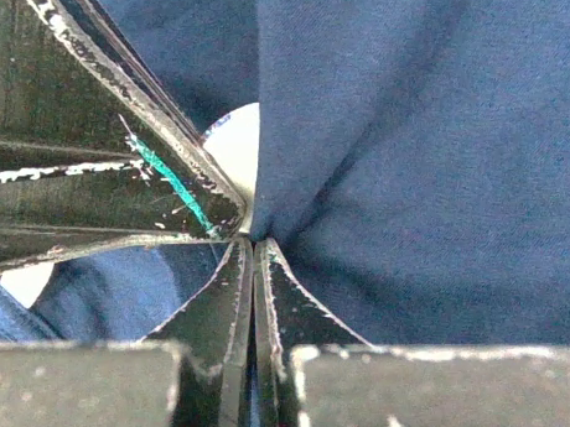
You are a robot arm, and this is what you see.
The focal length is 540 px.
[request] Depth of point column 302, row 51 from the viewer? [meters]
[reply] 0.141 m
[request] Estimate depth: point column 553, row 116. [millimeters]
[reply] 135 mm
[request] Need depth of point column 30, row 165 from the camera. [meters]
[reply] 0.101 m
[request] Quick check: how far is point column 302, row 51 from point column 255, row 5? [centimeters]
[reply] 2.8 cm
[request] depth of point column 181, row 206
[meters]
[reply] 0.127 m
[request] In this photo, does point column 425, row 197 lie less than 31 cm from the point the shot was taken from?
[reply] yes
